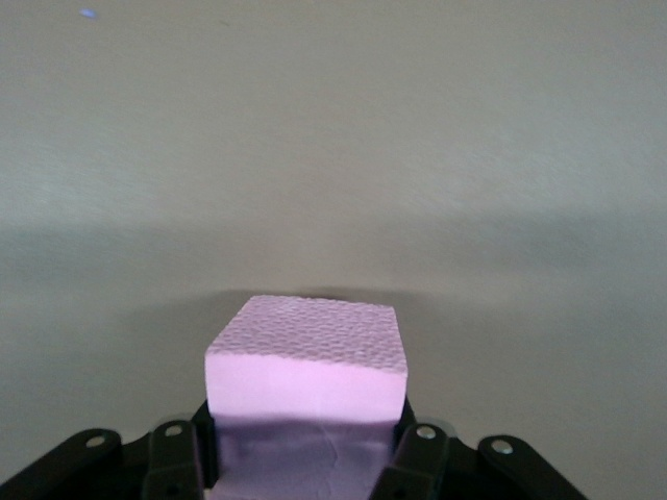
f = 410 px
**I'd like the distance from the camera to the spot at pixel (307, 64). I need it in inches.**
The spot at pixel (307, 64) is at a depth of 8.0 in.

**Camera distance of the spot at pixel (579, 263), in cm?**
From the lens, the spot at pixel (579, 263) is about 22.0 cm away.

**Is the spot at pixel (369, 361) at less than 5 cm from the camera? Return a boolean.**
False

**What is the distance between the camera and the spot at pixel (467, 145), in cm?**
The spot at pixel (467, 145) is at a depth of 21.0 cm.

